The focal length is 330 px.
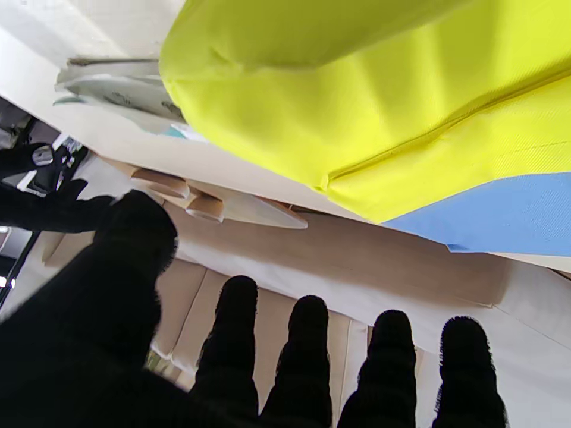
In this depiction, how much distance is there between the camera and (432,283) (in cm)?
53.0

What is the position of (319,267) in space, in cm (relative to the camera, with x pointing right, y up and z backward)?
(6.7, -10.5, -63.3)

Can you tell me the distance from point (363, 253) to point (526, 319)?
0.900 ft

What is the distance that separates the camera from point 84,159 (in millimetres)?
1107

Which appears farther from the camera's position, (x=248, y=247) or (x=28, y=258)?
(x=28, y=258)

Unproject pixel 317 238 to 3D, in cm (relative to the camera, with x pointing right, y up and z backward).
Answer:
(6.8, -5.2, -67.4)

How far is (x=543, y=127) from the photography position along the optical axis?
15.1 cm

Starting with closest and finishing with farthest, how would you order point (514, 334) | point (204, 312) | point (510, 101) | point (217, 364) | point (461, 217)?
point (217, 364) < point (510, 101) < point (461, 217) < point (514, 334) < point (204, 312)

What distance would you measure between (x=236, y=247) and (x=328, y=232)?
226 mm

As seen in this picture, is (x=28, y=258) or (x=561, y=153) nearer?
(x=561, y=153)

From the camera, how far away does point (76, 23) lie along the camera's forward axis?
36.9 cm

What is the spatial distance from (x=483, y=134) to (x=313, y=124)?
103 mm

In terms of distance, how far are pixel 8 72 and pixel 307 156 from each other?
0.70 metres

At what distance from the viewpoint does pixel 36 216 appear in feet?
1.08

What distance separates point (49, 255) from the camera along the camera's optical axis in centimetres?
101.3

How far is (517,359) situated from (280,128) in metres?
0.50

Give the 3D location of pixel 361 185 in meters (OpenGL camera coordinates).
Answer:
(0.061, 0.023, -0.256)

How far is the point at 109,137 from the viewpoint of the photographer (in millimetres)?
791

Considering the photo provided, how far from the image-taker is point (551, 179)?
7.53 inches

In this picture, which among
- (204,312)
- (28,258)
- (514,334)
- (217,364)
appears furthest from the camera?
(28,258)

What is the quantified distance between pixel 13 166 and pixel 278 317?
1.589 ft

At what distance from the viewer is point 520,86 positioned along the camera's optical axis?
14.7 centimetres

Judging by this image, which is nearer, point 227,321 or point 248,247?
point 227,321
